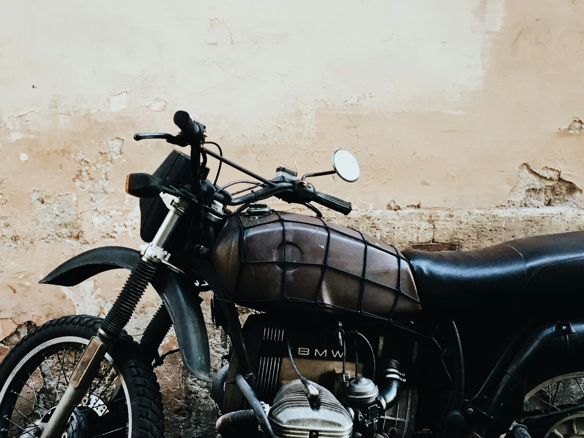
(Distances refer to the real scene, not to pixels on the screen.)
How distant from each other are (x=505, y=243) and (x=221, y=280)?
974mm

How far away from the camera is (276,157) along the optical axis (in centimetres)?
387

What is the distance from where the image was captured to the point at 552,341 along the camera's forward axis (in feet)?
10.5

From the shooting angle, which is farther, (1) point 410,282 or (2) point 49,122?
(2) point 49,122

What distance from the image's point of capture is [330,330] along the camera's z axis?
10.2ft

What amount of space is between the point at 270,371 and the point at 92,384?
611mm

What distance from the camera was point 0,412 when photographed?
3.26 m

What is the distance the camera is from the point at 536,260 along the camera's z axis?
3.18 meters

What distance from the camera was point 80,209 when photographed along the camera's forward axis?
3.75 meters

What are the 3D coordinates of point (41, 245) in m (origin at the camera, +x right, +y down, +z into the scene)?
(-0.99, 0.10, 3.73)

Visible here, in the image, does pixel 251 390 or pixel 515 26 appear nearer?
pixel 251 390

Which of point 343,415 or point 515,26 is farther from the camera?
point 515,26

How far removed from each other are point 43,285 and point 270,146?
1060mm

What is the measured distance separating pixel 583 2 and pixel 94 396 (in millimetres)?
2540

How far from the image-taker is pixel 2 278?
12.2 ft

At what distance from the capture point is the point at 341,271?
119 inches

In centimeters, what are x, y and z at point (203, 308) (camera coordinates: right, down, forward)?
(-37, 37, 393)

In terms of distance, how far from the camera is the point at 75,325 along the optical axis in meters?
3.19

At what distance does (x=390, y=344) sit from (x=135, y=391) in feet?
2.77

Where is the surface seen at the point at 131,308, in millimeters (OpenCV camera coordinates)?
(-525, 294, 3104)

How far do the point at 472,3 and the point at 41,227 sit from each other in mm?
1967
